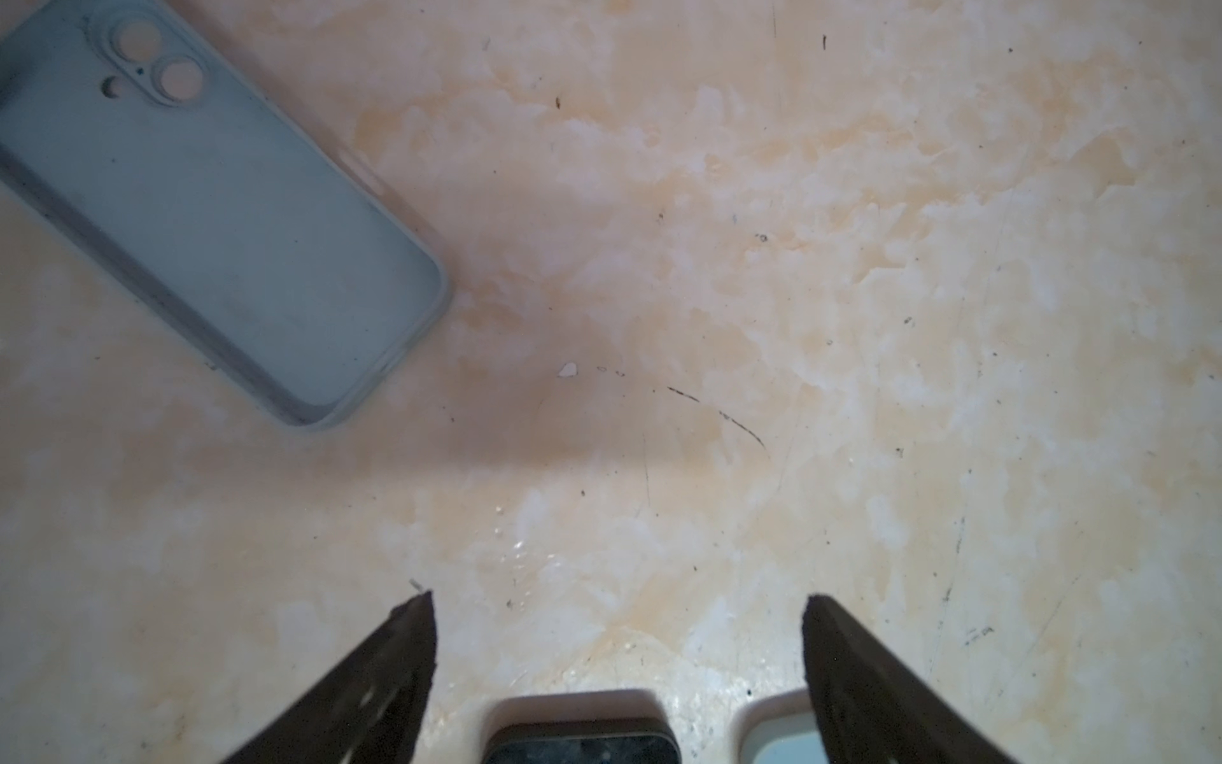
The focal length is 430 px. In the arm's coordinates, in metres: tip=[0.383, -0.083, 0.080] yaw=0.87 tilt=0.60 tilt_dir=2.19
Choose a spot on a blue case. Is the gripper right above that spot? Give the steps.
Blue case: pixel (154, 157)
Where the gripper would land: (584, 543)
Error right in the picture ≈ -0.148 m
Error up in the picture ≈ 0.128 m
Picture right, in the arm's axes = (cos(yaw), sin(yaw)) = (cos(0.87), sin(0.87)) = (0.645, 0.764)
Picture up, in the arm's axes = (-sin(yaw), cos(yaw)) = (-0.764, 0.645)
Move = error right × picture right + error up × picture up = -0.148 × (0.645, 0.764) + 0.128 × (-0.764, 0.645) = (-0.193, -0.031) m
New position = tip + move = (0.383, -0.083) + (-0.193, -0.031) = (0.190, -0.114) m
Length of the move = √((-0.193)² + (-0.031)²) = 0.195 m
Lined up (within 0.02 m)? 0.195 ≥ 0.02, so no
